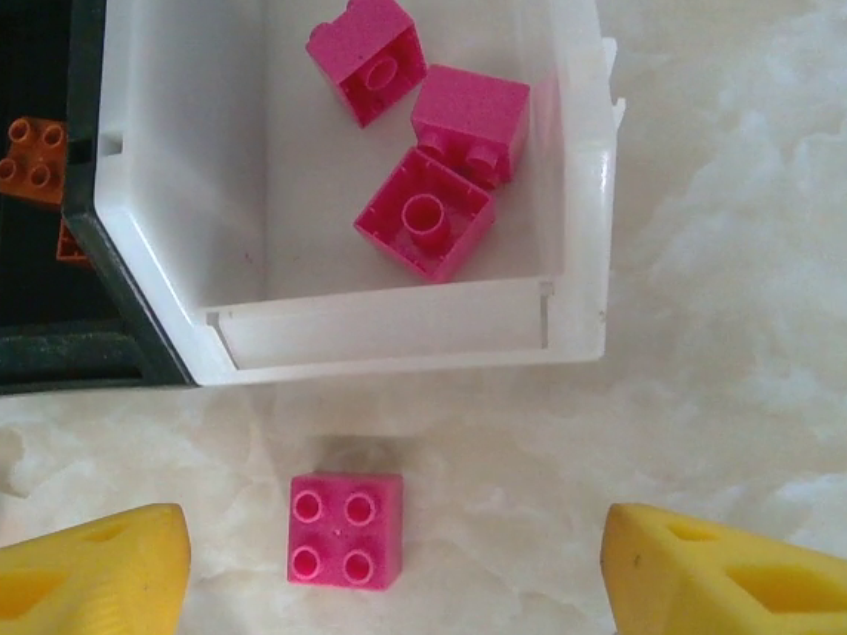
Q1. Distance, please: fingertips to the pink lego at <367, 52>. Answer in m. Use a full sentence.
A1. From the fingertips, the distance to the pink lego at <367, 52> comes to 0.150 m.

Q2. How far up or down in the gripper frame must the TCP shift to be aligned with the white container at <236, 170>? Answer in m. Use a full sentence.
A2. The up/down offset of the white container at <236, 170> from the tool axis, in the gripper's own frame, is 0.031 m up.

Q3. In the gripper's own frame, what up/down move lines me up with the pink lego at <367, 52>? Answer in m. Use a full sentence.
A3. The gripper's vertical error to the pink lego at <367, 52>, expressed in its own frame, is 0.067 m up.

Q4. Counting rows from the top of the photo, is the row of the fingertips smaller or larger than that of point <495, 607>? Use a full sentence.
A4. The row number is smaller for the fingertips.

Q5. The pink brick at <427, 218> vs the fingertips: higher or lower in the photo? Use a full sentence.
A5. The pink brick at <427, 218> is higher in the photo.

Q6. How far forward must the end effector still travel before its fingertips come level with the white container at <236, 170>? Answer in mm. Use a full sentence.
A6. The forward offset of the white container at <236, 170> from the gripper's fingertips along the gripper's pointing direction is 128 mm.

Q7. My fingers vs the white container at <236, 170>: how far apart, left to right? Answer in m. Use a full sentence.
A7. The left-right offset of the white container at <236, 170> with respect to the end effector is 0.053 m to the left.

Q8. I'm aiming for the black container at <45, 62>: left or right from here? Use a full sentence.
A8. To center on the black container at <45, 62>, the arm must translate left.

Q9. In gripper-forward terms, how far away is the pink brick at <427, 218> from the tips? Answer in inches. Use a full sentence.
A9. Along the gripper's pointing direction, the pink brick at <427, 218> lies ahead of the fingertips by 4.4 in.

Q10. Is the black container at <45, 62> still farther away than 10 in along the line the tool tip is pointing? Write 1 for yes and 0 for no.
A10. 0

